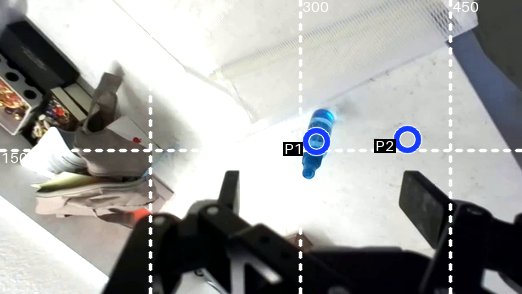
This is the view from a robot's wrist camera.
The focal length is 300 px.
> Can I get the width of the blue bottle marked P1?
3.1 centimetres
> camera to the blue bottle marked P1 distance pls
35.2 centimetres
